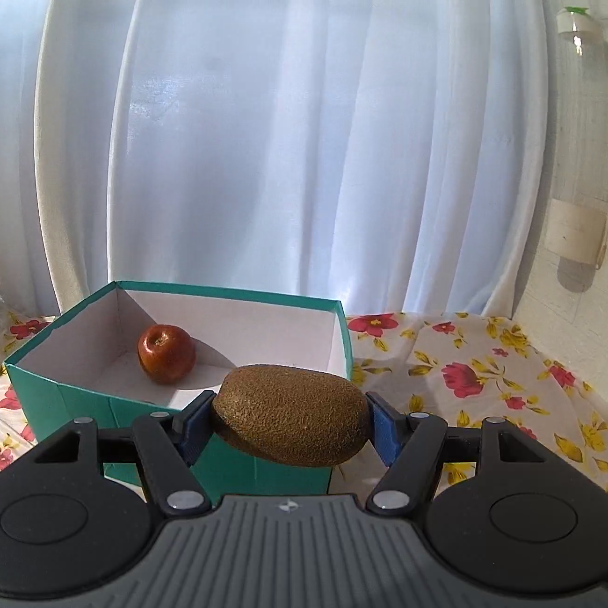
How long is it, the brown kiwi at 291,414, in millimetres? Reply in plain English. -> The span of the brown kiwi at 291,414 along its longest direction is 57 millimetres.
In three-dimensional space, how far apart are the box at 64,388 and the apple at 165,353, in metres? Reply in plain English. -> Measured in 3D, the distance from the box at 64,388 to the apple at 165,353 is 0.165 metres.
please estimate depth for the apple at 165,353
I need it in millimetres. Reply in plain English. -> From where the picture was taken, the apple at 165,353 is about 379 millimetres away.
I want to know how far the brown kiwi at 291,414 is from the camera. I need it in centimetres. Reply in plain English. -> In camera coordinates, the brown kiwi at 291,414 has a depth of 11.2 centimetres.
